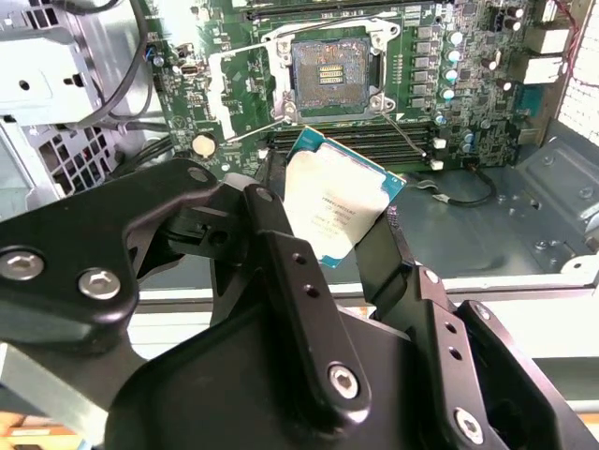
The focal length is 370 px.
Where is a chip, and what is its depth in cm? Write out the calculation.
Position in the image: (329, 69)
Endpoints: (294, 76), (366, 73)
Size in the image = sqrt((366 - 294)^2 + (76 - 73)^2) = 72 px
True size: about 5.7 cm
Depth = focal length * true size / size in the image = 370 * 5.7 / 72 = 29.3 cm
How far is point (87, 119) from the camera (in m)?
0.24
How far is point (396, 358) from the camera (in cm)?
8.3
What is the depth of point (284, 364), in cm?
6.7
